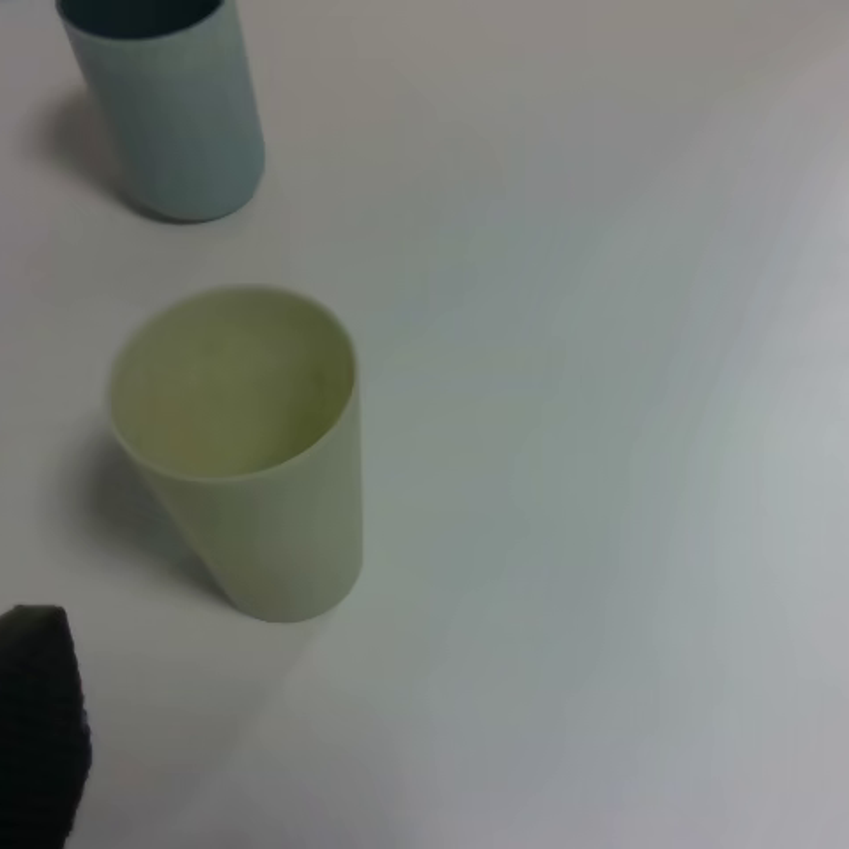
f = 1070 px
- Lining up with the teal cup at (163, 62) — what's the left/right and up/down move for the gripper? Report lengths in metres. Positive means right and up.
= -0.129, 0.040
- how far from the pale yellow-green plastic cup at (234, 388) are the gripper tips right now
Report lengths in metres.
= 0.268
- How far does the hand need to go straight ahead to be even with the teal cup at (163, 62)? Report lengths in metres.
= 0.356
